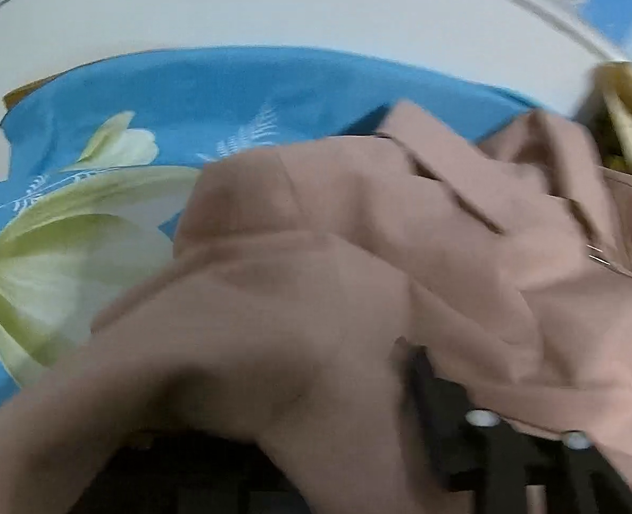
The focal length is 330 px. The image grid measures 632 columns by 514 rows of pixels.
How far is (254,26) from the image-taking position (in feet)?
0.68

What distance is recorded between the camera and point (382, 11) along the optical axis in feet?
0.66

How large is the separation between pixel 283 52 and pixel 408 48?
0.10 meters

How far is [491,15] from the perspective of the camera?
0.615 ft

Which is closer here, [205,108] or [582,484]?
[582,484]

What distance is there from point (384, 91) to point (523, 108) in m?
0.14

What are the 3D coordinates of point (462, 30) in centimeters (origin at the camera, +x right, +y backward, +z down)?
(11.3, -20.5, -19.4)

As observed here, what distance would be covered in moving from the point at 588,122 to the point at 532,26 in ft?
0.49

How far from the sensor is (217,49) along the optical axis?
0.21 m

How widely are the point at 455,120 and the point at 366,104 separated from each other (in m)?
0.09

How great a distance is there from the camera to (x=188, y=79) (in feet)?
0.72

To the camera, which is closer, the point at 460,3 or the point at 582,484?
the point at 582,484

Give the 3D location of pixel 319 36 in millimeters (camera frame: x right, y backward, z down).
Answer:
(-3, -219, -176)

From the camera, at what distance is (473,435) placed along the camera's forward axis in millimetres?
64

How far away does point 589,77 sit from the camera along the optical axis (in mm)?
210

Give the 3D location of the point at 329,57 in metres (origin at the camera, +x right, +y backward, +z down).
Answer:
(0.005, -0.223, -0.156)

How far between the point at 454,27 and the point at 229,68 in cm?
18.4

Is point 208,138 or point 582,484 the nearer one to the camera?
point 582,484

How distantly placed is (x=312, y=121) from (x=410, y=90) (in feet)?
0.29

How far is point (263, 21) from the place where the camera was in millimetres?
206

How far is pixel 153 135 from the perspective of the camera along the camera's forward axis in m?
0.24
